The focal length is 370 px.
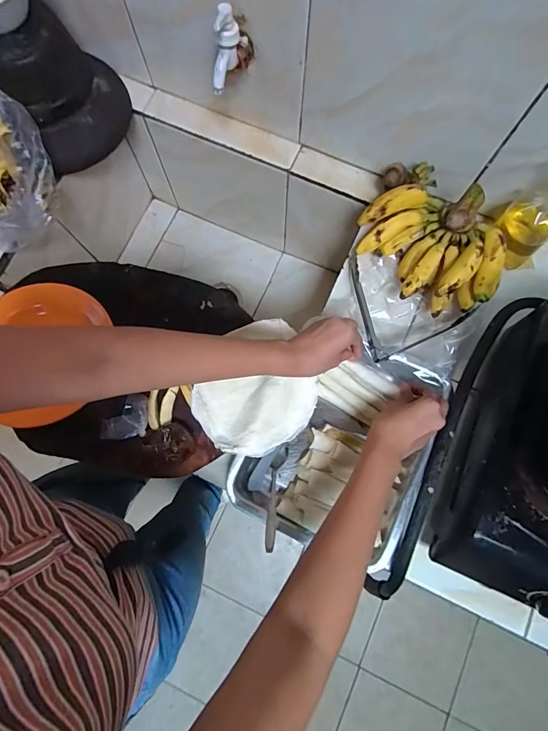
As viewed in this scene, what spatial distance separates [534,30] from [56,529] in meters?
0.655

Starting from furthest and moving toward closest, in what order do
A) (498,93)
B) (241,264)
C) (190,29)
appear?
(241,264) > (190,29) > (498,93)

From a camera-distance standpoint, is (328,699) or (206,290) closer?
(206,290)

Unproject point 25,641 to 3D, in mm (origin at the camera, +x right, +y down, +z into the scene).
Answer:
(-131, 145, 197)

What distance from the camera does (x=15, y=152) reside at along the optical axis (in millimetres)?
580

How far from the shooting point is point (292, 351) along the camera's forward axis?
47.0cm

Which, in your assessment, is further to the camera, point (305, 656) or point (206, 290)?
point (206, 290)

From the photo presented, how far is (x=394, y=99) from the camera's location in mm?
531

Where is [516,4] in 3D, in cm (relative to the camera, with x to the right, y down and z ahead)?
(25.0, -37.1, 38.5)

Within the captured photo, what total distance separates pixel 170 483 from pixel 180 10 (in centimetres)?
116.1

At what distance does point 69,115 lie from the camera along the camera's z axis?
60.4cm

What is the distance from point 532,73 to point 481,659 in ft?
4.979

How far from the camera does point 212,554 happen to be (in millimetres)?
1246

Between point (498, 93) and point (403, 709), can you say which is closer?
point (498, 93)

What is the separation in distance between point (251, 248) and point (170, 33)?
430mm

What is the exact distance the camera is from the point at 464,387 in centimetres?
53.1

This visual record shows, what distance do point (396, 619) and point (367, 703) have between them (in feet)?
0.819

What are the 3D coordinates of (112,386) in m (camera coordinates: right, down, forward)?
(-0.155, 0.020, 0.359)

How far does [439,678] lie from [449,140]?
142.3cm

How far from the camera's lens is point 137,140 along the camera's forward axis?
75.1cm

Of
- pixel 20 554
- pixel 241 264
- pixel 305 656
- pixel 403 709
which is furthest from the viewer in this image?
pixel 403 709

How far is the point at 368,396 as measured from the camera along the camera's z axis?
0.547 metres

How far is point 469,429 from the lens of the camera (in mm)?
550
